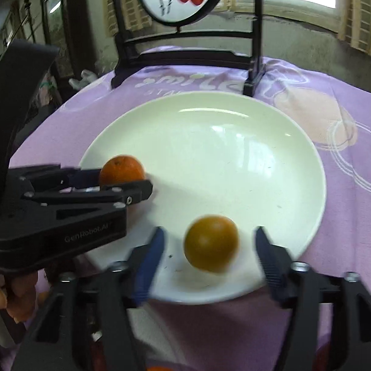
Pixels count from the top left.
Looking at the greenish-yellow citrus located at column 211, row 243, how wide is it? Round it.
Answer: 4 centimeters
